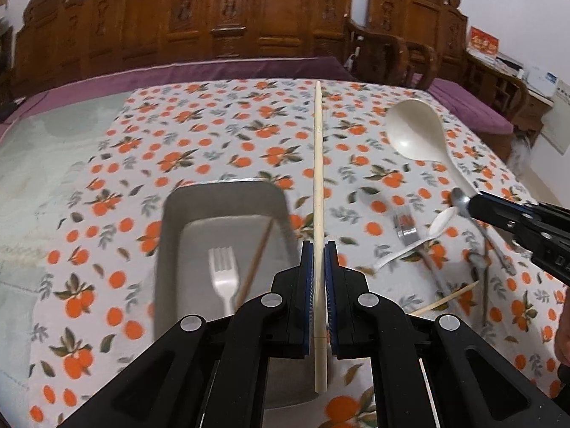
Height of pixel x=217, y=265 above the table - 2 centimeters
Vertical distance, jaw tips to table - 12 centimeters
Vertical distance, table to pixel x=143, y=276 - 0 centimeters
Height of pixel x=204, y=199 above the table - 3 centimeters
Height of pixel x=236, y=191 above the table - 4 centimeters
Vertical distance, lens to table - 24 centimeters
